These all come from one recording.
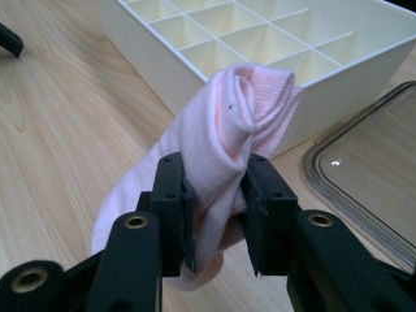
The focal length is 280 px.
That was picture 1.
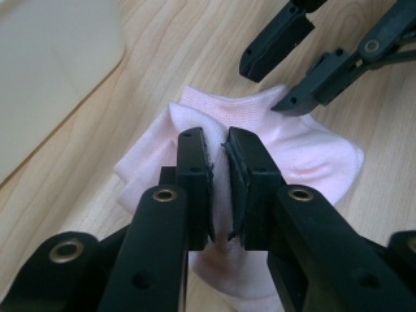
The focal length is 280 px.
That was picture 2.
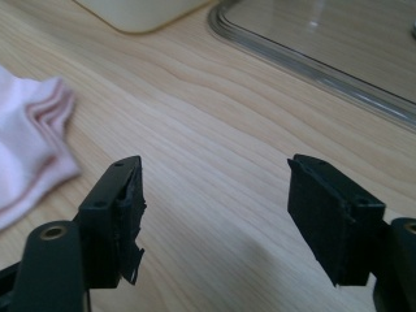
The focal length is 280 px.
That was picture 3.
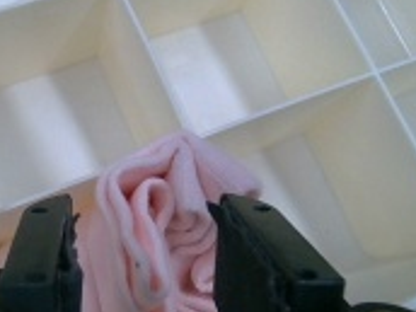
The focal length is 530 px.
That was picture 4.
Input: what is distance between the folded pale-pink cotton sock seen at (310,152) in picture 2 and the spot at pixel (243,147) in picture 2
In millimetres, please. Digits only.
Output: 50
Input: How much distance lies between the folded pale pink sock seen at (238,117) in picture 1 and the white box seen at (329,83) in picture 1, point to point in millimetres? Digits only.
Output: 132
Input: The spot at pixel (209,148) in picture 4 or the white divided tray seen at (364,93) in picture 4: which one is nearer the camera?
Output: spot at pixel (209,148) in picture 4
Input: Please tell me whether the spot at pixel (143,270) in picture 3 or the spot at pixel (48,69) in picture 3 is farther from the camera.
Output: spot at pixel (48,69) in picture 3
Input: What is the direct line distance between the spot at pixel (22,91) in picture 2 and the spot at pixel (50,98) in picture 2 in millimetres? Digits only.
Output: 17
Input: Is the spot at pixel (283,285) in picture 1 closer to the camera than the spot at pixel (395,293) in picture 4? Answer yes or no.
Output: No
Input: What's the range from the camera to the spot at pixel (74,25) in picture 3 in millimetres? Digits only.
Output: 218
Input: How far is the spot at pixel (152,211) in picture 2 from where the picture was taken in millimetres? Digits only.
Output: 69
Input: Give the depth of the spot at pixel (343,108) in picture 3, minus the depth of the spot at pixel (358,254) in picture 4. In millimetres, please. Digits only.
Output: -29
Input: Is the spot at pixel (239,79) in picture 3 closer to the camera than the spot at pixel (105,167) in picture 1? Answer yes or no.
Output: Yes
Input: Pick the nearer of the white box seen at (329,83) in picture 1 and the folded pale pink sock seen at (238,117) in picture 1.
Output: folded pale pink sock
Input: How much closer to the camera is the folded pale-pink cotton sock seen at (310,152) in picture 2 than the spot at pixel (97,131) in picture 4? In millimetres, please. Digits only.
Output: 62
